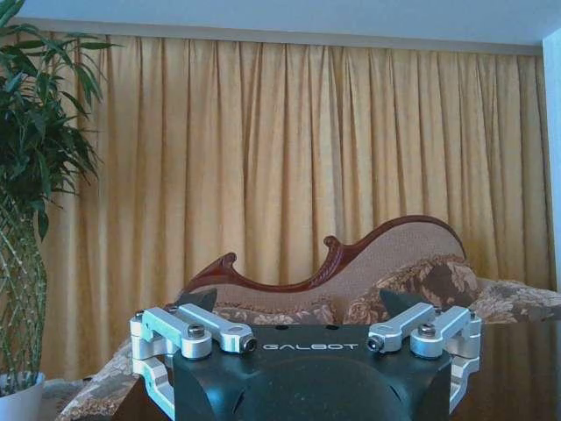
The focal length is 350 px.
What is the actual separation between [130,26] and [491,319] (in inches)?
103.04

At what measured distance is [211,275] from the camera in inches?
71.92

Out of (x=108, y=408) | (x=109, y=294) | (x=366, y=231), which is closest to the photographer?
(x=108, y=408)

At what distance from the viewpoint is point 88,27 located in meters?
2.21

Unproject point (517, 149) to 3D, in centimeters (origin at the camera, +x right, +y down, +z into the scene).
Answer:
(186.0, -51.5, 271.0)

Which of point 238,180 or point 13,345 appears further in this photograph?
point 238,180

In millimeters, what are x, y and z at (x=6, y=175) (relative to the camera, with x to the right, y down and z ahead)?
(-1231, -174, 1531)

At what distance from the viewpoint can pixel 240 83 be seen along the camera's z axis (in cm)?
242.1

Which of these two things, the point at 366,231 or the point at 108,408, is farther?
the point at 366,231

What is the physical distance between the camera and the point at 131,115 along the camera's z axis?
2327 millimetres

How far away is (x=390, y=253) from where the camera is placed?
1.90 metres

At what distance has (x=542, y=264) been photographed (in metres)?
2.71

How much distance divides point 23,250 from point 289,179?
159.7cm

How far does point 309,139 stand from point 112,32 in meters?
1.50

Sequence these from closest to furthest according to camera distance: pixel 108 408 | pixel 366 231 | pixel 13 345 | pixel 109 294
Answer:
pixel 108 408 < pixel 13 345 < pixel 109 294 < pixel 366 231

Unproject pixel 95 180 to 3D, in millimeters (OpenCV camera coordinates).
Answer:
(-1214, -225, 2242)

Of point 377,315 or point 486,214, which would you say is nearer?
point 377,315

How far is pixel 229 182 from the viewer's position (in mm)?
2387

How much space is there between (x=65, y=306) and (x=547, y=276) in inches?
138.78

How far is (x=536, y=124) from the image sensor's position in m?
2.73

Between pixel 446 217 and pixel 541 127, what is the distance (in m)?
1.09

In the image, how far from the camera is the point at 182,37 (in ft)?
7.84

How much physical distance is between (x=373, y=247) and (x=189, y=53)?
71.12 inches
